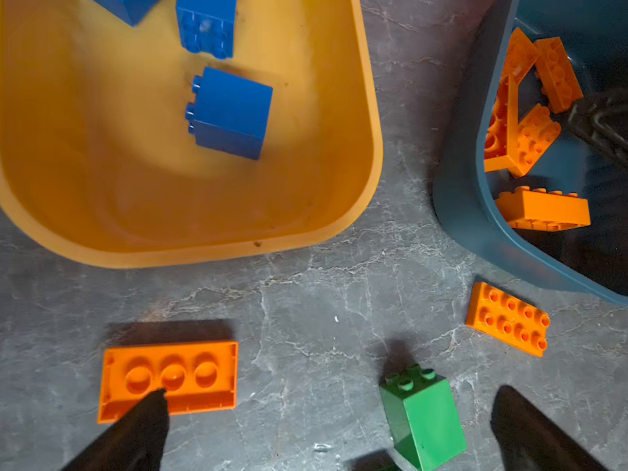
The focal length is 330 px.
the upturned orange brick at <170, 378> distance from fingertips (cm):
11.8
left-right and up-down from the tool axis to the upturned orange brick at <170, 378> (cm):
left 8.3, down 6.0
